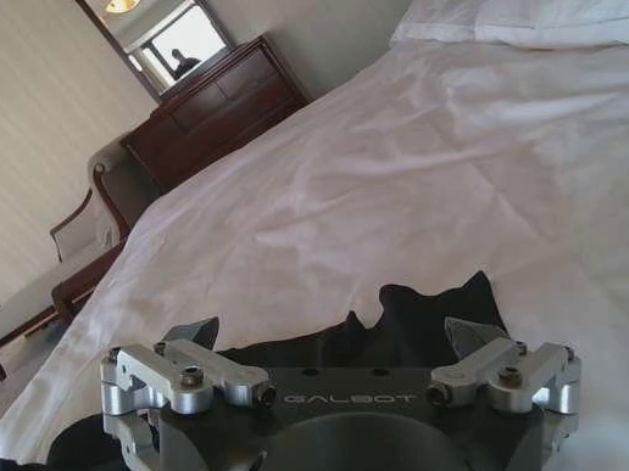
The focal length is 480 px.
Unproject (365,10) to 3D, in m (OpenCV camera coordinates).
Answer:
(0.345, -1.541, 3.205)

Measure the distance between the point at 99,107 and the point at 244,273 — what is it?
129.69 inches

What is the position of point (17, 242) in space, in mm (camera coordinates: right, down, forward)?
(-2471, 62, 3933)

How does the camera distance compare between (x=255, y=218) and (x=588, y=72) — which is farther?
(x=255, y=218)

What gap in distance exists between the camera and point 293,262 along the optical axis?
0.642 meters

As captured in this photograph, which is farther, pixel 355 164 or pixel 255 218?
pixel 255 218

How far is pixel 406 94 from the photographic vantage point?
864 mm

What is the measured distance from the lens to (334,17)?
10.583 ft

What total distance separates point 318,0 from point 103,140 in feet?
6.217

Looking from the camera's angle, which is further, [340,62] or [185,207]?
[340,62]

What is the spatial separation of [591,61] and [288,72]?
257.4 centimetres

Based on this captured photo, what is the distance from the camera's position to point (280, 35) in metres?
3.273

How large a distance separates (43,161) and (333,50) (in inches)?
93.29

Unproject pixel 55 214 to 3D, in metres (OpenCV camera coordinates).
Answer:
(-2.099, -0.167, 3.829)

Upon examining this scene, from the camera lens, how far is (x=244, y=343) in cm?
55.4

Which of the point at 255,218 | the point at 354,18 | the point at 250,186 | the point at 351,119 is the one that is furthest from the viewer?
the point at 354,18

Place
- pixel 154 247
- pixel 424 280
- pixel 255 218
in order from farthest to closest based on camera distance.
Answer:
1. pixel 154 247
2. pixel 255 218
3. pixel 424 280

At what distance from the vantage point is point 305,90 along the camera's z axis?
3298 millimetres

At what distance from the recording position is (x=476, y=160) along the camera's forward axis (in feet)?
1.877

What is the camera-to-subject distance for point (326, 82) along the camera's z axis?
3404mm

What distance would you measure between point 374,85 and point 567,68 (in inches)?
24.15

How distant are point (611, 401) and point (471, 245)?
0.220 meters

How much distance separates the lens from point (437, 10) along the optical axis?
1242 mm
